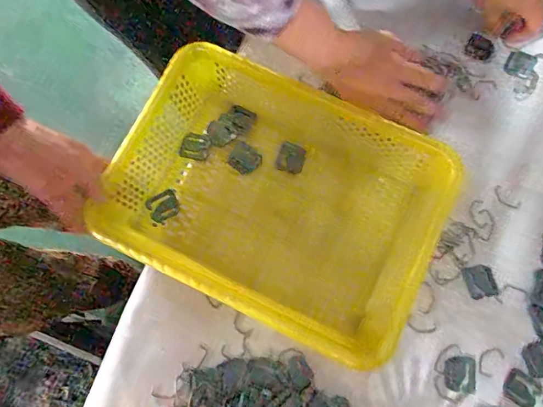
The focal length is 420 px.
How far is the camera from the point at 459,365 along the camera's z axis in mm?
485

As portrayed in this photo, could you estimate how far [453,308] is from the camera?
50.0 cm

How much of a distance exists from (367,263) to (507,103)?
28.8 centimetres

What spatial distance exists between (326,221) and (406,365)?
0.193 meters

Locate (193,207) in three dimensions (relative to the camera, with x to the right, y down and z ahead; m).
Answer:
(-0.100, 0.005, 0.539)

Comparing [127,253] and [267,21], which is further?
[127,253]

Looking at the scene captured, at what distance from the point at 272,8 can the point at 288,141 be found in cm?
17.9

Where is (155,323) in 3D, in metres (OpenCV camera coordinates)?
(-0.141, 0.146, 0.513)

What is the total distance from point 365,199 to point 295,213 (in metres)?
0.089

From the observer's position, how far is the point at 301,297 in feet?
1.671

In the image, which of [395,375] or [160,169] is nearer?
[395,375]

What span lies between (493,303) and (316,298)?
0.695 feet

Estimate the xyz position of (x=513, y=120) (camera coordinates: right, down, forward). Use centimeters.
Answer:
(31.9, -11.0, 54.6)

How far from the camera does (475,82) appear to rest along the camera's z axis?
0.560 metres

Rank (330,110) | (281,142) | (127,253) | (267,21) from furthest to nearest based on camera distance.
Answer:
(281,142) → (330,110) → (127,253) → (267,21)

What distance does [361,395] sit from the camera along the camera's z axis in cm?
48.2

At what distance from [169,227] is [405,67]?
0.338 m

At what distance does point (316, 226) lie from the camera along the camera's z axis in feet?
1.735

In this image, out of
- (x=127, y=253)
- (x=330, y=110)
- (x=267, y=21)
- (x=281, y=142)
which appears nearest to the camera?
(x=267, y=21)

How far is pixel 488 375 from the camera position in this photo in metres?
0.480

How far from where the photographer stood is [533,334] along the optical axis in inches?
19.19

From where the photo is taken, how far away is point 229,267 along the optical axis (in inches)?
20.63

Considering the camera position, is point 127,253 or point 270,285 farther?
point 270,285
